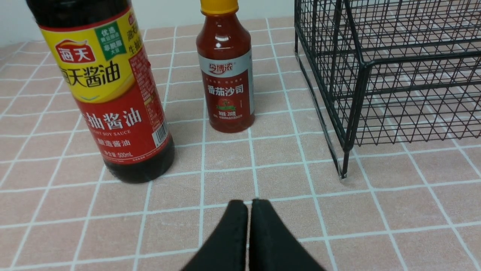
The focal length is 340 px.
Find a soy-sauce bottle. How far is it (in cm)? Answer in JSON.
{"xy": [109, 98], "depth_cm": 23.9}
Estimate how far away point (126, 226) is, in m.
0.276
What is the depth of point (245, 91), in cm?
32.3
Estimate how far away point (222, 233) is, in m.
0.090
